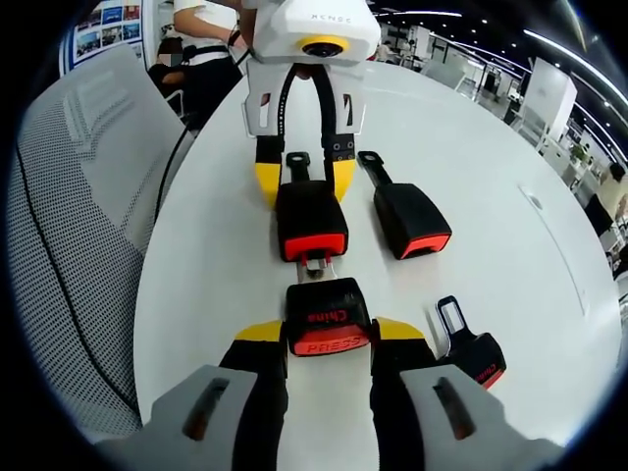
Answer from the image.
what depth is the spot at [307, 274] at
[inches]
The spot at [307, 274] sits about 6.0 inches away.

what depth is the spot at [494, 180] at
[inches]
The spot at [494, 180] sits about 10.7 inches away.

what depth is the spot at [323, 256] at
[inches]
The spot at [323, 256] sits about 6.0 inches away.

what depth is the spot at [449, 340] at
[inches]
The spot at [449, 340] sits about 4.5 inches away.

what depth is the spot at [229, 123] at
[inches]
The spot at [229, 123] sits about 12.8 inches away.

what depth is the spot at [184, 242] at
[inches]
The spot at [184, 242] sits about 6.7 inches away.

